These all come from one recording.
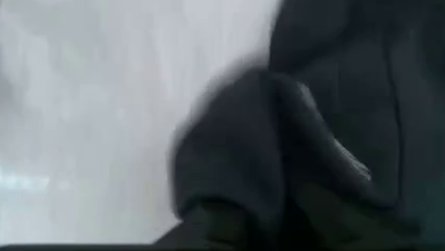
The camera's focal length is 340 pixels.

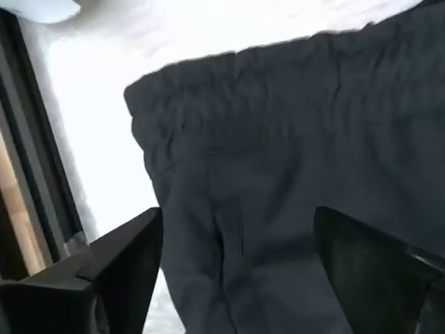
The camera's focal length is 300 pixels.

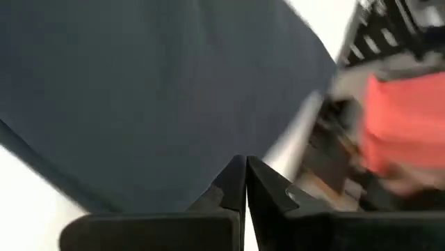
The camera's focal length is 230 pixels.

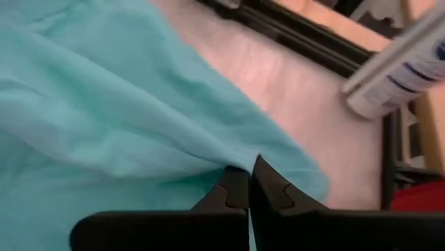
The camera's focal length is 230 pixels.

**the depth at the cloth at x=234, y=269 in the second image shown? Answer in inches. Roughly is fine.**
7 inches

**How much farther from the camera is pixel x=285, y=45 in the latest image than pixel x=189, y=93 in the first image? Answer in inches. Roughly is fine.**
4 inches

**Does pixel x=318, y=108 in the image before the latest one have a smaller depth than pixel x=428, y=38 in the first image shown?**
No

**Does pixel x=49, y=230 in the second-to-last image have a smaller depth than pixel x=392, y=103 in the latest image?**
Yes

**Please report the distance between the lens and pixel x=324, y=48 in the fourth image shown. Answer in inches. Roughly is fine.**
15 inches

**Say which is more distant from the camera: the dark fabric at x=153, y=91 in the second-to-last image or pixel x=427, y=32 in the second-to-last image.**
Pixel x=427, y=32 in the second-to-last image

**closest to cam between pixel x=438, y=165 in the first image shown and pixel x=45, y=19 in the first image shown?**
Pixel x=438, y=165 in the first image shown

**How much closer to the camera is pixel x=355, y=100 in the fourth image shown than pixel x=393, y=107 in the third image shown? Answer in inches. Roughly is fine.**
74 inches

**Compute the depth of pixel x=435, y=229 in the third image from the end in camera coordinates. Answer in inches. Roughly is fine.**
6 inches

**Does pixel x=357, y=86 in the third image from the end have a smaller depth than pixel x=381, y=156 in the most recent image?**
Yes

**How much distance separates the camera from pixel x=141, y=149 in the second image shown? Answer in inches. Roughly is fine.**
7 inches

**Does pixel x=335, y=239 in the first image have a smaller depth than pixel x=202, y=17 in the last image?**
Yes

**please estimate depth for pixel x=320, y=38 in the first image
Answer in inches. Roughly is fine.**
11 inches

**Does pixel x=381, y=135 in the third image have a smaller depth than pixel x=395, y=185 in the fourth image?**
No

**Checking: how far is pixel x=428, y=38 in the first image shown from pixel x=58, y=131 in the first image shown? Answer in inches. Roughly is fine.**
13 inches

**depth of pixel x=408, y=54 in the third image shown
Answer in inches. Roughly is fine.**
24 inches

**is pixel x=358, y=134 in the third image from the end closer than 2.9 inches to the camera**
No

